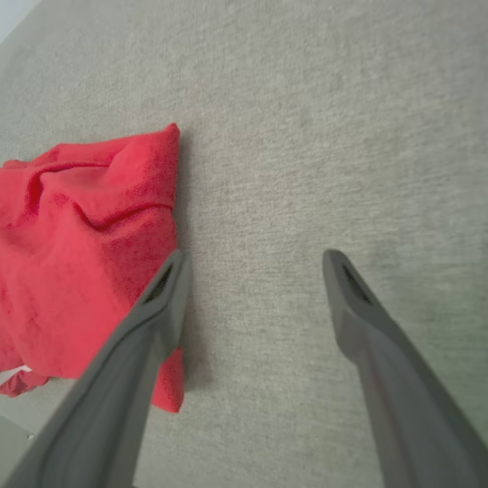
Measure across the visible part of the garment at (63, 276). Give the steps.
Real span: about 14.9 cm
Endpoints: (61, 376), (66, 144)
Span in the image = sqrt((66 - 61)^2 + (376 - 144)^2) = 232 px
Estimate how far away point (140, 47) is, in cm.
22.5
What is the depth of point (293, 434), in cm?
13.9
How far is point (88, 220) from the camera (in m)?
0.166
